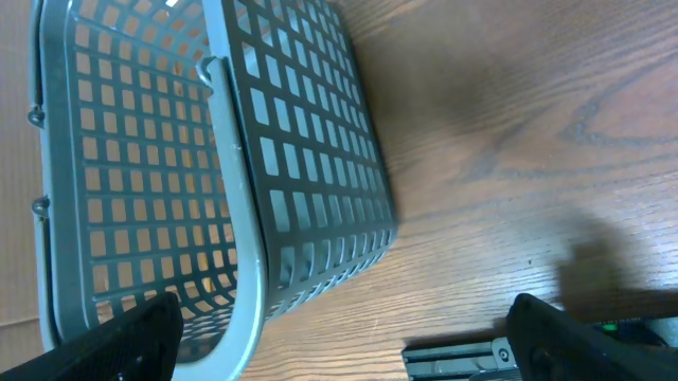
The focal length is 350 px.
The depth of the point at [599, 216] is 31cm.
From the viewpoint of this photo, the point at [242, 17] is 23cm away.
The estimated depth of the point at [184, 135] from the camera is 41cm.
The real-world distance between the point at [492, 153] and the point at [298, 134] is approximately 22cm.
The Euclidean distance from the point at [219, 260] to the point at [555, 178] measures 37cm.
